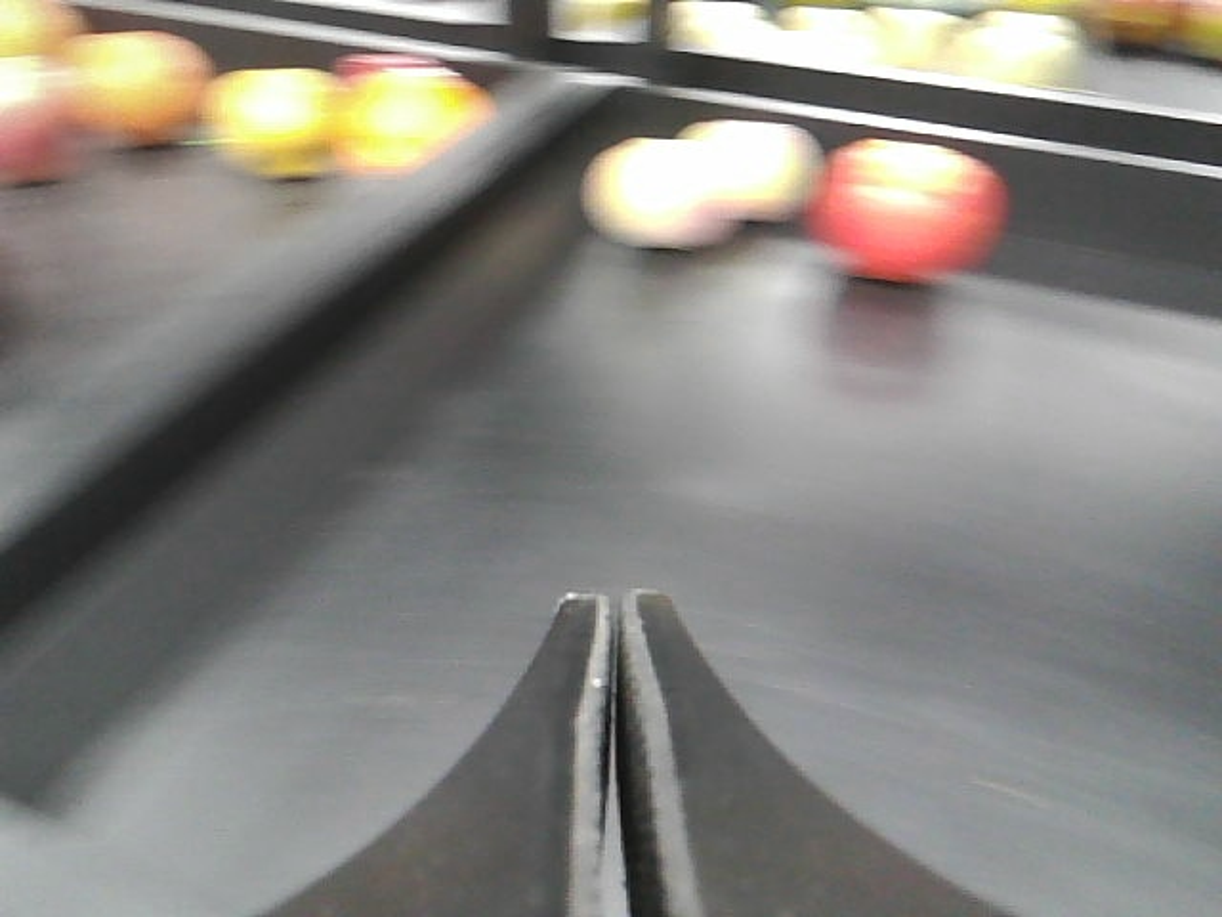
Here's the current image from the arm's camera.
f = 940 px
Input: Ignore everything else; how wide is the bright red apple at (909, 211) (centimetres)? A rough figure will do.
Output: roughly 10 centimetres
